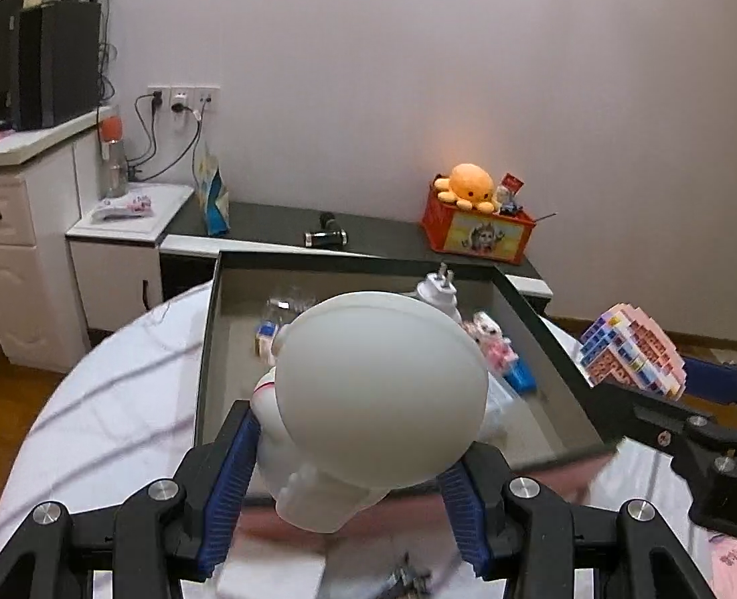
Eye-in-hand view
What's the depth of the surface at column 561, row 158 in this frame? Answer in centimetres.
135
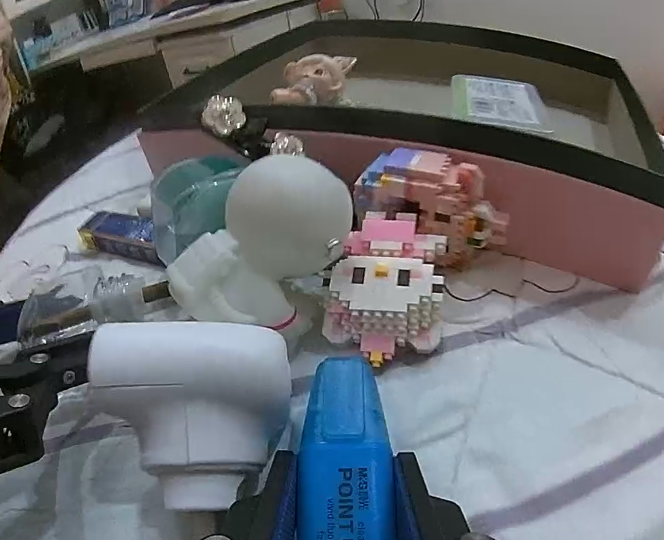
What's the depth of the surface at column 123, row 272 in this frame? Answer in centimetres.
21
